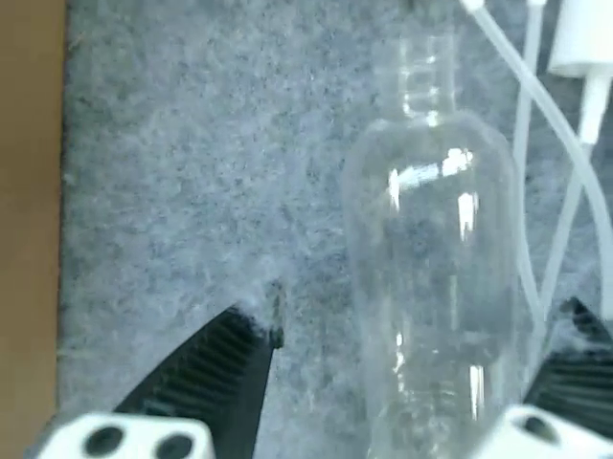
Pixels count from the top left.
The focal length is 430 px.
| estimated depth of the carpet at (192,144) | 12.5 centimetres |
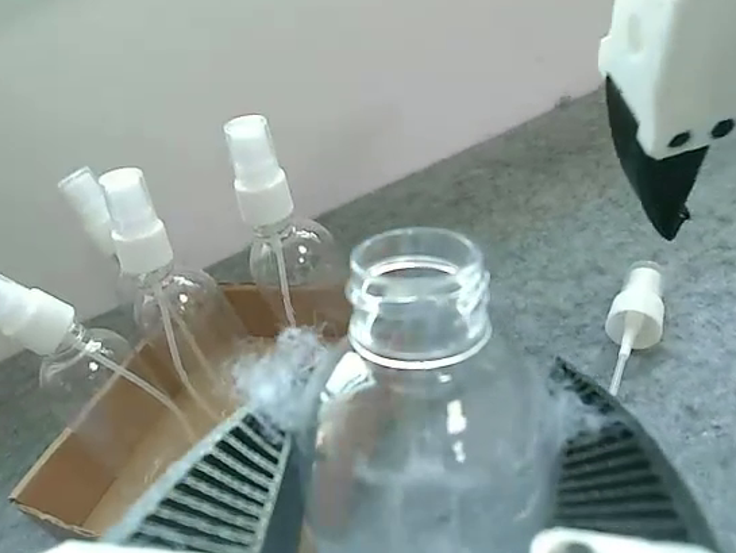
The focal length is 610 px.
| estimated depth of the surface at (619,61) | 16.0 centimetres |
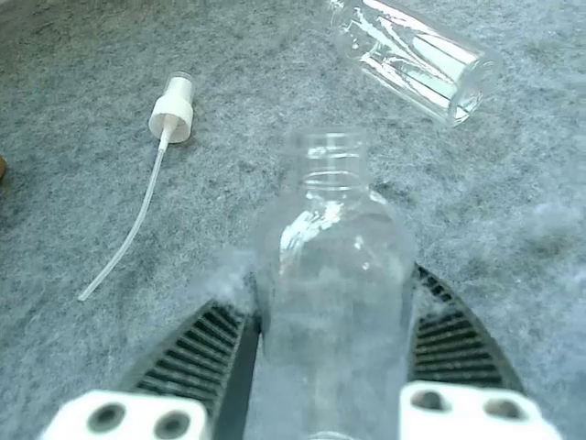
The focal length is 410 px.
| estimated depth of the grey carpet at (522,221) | 19.3 centimetres |
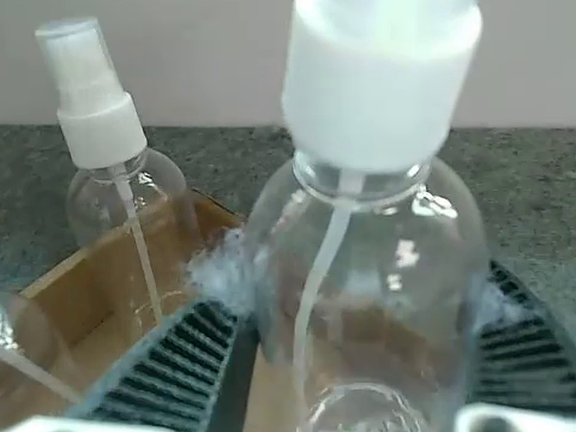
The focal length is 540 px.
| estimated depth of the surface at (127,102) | 16.1 centimetres |
